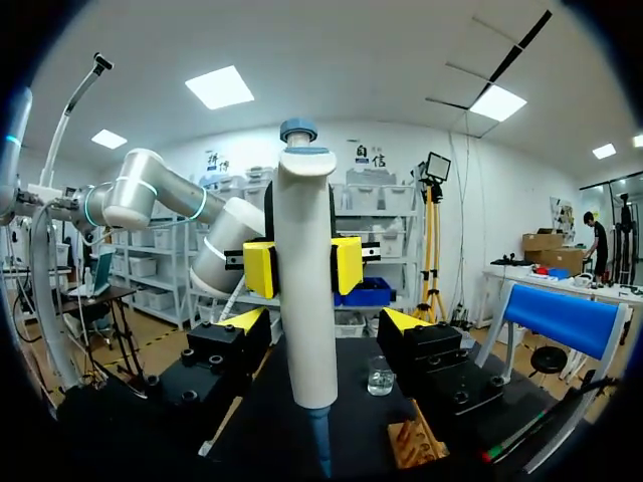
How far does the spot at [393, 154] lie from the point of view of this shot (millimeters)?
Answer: Roughly 2366 millimeters
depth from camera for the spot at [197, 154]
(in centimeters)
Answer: Roughly 253.4 centimeters
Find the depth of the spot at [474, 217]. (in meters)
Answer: Roughly 2.279 meters
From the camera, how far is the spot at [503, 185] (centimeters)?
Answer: Roughly 226.1 centimeters
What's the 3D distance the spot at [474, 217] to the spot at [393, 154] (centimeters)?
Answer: Roughly 136.1 centimeters
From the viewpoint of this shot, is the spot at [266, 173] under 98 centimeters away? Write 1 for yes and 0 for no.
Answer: 0
